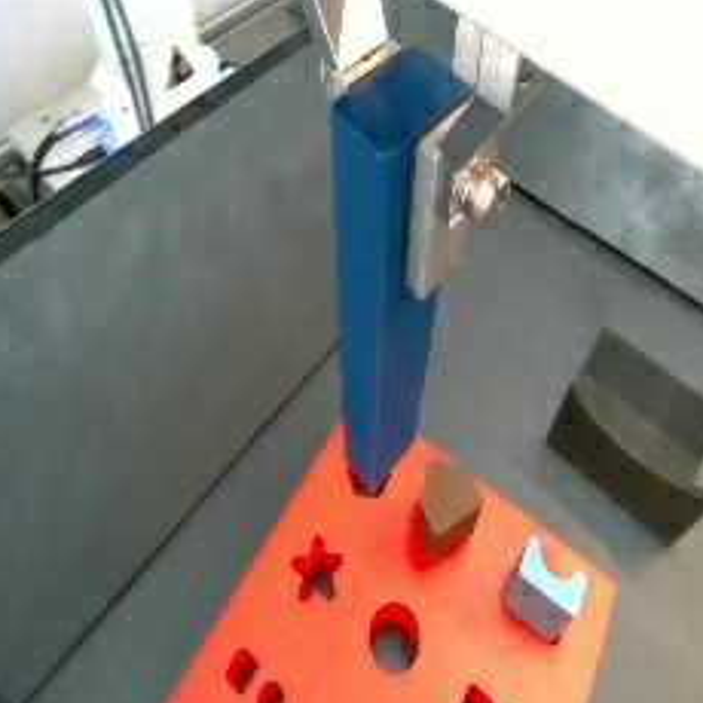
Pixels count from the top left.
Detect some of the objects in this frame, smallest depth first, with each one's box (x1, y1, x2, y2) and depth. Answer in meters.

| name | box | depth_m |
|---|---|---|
| light blue block | [504, 535, 587, 642] | 0.301 |
| brown wooden block | [419, 462, 483, 559] | 0.324 |

